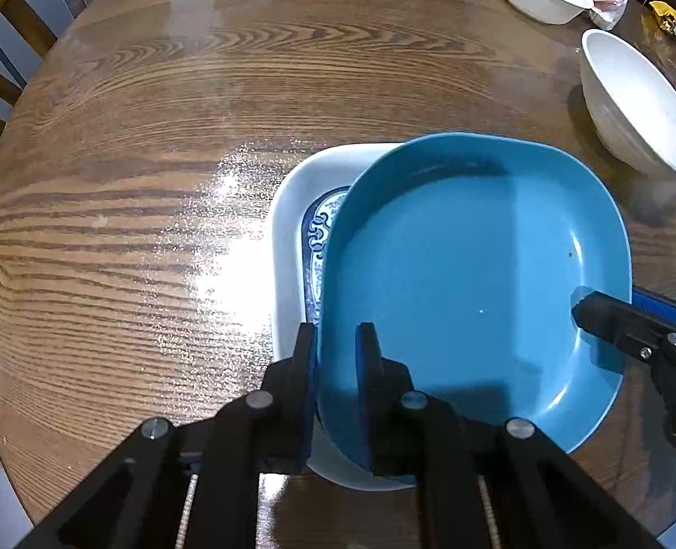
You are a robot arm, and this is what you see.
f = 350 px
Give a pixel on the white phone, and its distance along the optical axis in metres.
This image doesn't seem to have a white phone in it.
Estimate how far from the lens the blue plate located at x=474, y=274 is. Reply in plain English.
About 0.13 m from the camera.
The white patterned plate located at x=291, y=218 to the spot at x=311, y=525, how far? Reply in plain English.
approx 0.14 m
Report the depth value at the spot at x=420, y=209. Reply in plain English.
0.13 m.
